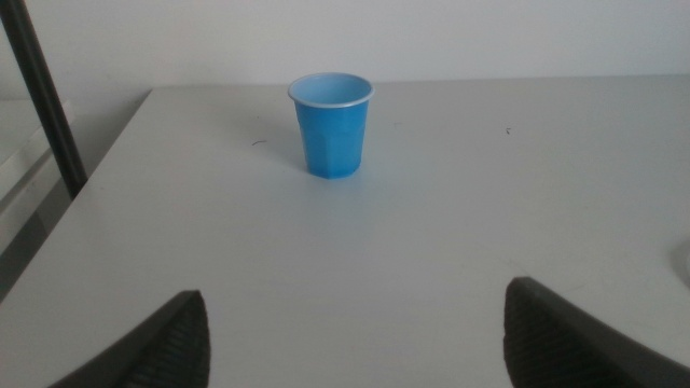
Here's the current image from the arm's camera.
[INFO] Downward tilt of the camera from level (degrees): 34
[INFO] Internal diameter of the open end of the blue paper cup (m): 0.06
